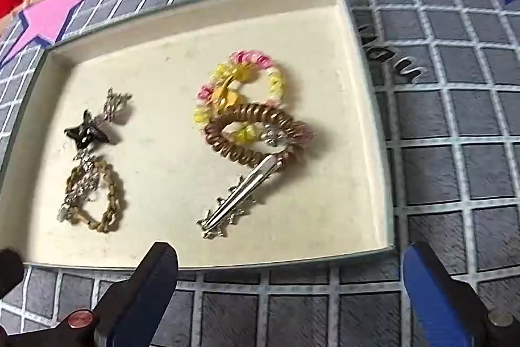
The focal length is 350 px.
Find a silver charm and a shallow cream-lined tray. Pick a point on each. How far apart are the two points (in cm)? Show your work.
Silver charm: pixel (240, 200), depth: about 20.1 cm
Shallow cream-lined tray: pixel (328, 205), depth: about 19.9 cm
Difference in the image plane: about 5.1 cm
Depth difference = 20.1 - 19.9 = 0.2 cm
Distance = sqrt(difference in the image plane^2 + depth difference^2) = sqrt(5.1^2 + 0.2^2) = 5.1 cm
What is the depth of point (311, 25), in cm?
26.5
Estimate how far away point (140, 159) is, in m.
0.233
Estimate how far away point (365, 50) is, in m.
0.247
